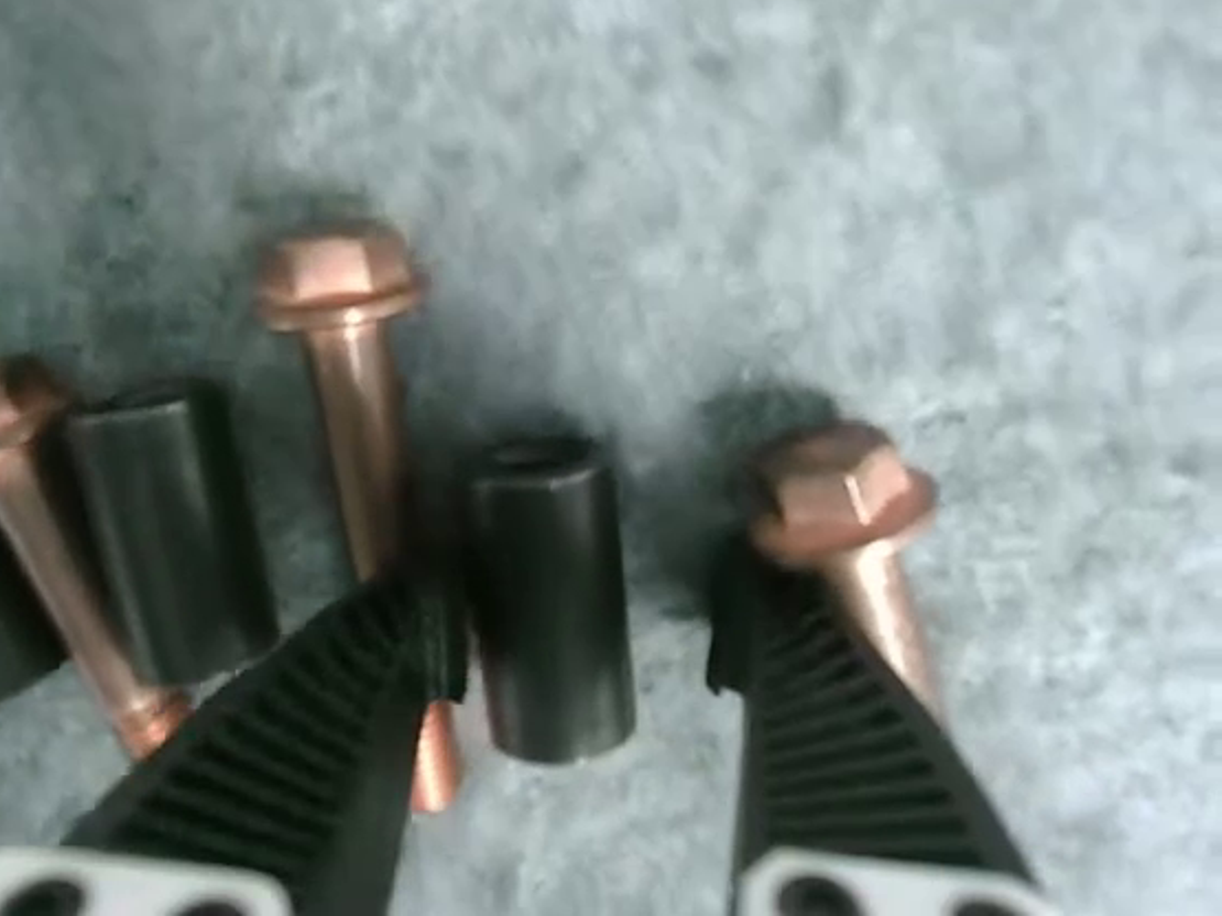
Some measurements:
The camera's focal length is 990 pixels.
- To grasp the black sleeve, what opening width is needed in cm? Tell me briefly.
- In reality, the black sleeve is 1.7 cm wide.
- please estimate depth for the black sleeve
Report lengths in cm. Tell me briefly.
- The camera is separated from the black sleeve by 10.2 cm.
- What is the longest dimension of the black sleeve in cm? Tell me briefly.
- A ruler laid along the black sleeve would read about 3.5 cm.
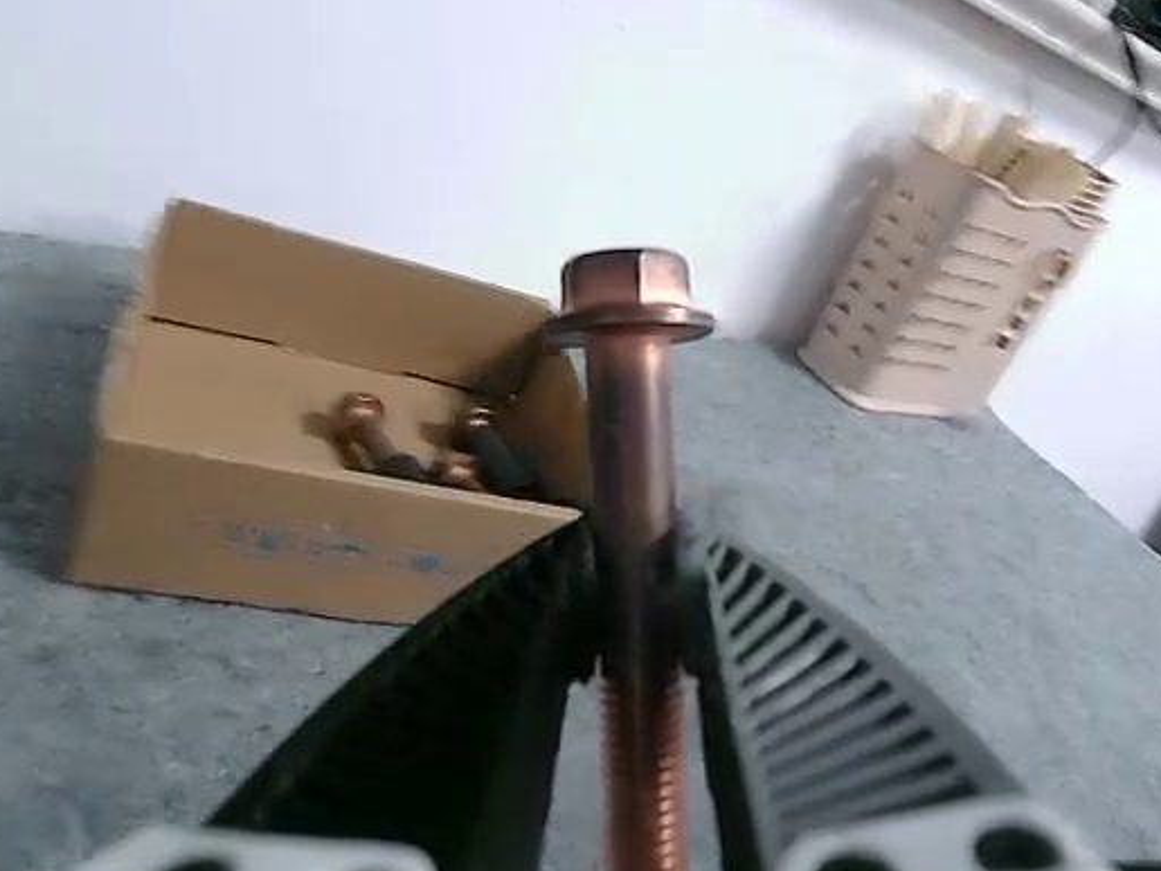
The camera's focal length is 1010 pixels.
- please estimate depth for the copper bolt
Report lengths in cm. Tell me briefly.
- The camera is separated from the copper bolt by 11.6 cm.
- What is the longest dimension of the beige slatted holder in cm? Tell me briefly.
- A ruler laid along the beige slatted holder would read about 20.3 cm.
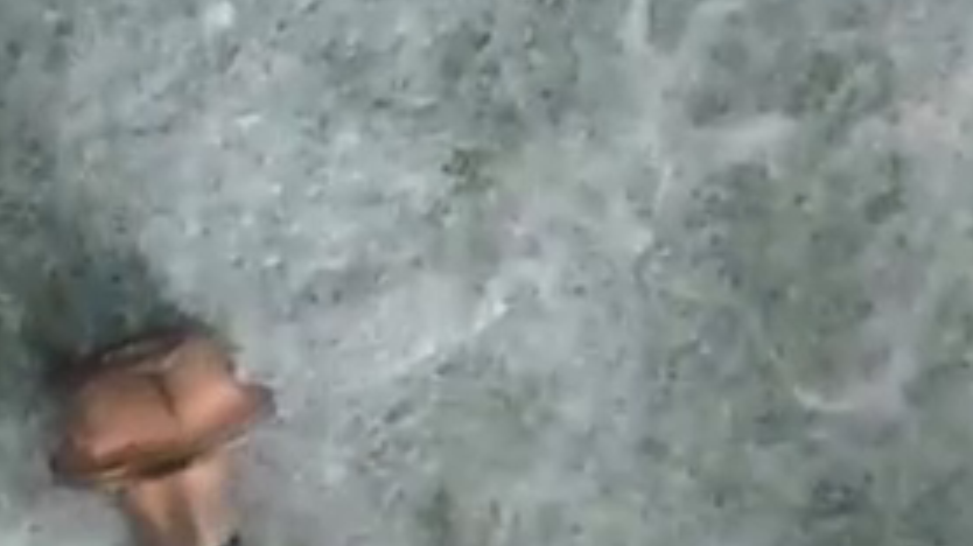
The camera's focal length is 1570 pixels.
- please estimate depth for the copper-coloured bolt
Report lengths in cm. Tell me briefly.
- The camera is separated from the copper-coloured bolt by 14.1 cm.
